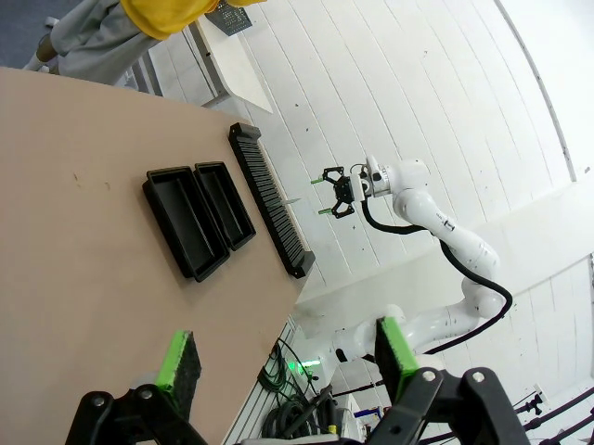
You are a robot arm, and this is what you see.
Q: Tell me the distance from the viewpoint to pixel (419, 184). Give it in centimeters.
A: Around 89.3 cm.
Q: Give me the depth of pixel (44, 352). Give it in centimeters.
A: It's 24.1 cm away.
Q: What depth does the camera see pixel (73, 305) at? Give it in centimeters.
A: Estimated at 30.0 cm.
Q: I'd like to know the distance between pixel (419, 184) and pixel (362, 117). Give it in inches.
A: I'd say 47.1 in.
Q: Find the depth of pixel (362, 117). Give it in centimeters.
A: Estimated at 195.3 cm.
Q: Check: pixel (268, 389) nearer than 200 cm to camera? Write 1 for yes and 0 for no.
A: 1
